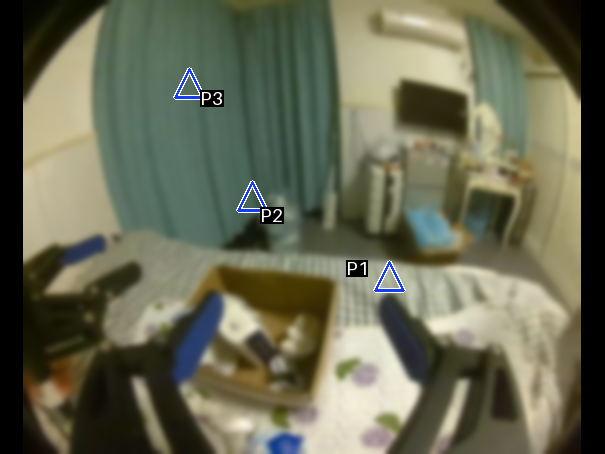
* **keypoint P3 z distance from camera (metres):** 1.00
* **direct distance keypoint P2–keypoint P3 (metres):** 1.28
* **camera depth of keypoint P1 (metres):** 0.44
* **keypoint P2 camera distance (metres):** 2.12
